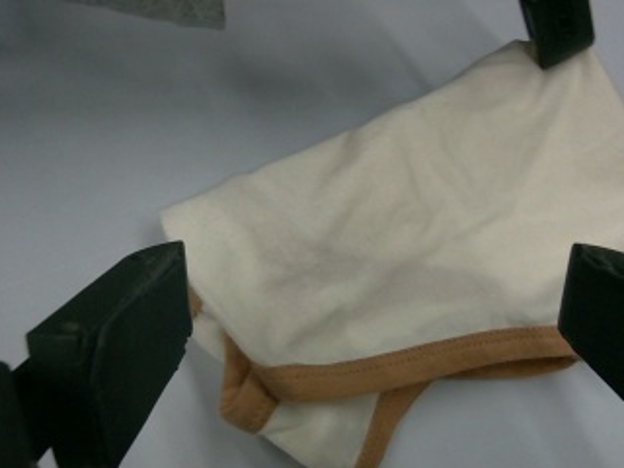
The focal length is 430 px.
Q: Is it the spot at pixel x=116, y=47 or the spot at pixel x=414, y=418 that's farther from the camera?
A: the spot at pixel x=116, y=47
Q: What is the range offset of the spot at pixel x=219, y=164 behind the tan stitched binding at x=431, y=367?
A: ~1.9 inches
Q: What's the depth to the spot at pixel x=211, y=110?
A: ~8.2 inches
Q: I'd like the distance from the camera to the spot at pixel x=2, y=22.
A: ~8.5 inches
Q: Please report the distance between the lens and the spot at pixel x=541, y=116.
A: ~7.7 inches
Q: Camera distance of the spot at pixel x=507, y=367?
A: ~6.7 inches
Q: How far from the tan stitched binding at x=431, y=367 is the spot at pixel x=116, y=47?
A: ~8.4 inches
